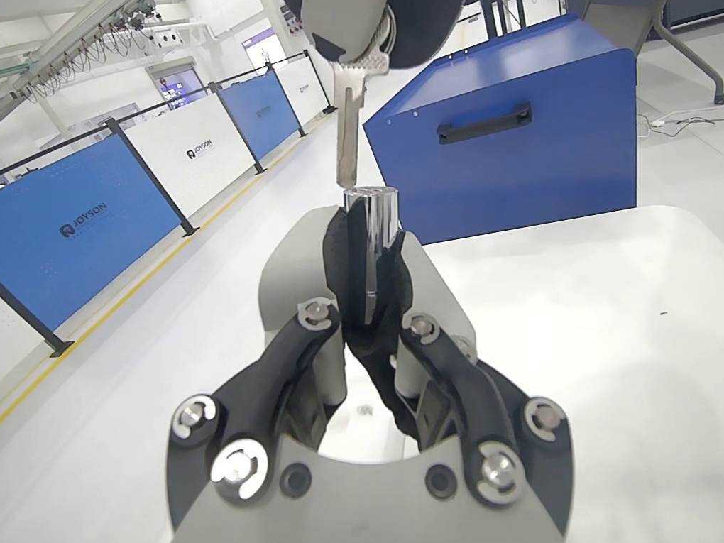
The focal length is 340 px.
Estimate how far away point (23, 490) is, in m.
1.27
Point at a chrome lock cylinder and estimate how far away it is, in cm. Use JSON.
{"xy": [373, 230], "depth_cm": 12.2}
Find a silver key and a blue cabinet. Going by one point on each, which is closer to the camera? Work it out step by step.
Silver key: at (345, 124), depth ~ 12.1 cm
Blue cabinet: at (506, 130), depth ~ 52.5 cm
Compare the depths: 12.1 < 52.5
Answer: silver key
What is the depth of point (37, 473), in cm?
132.3
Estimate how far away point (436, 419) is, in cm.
7.9
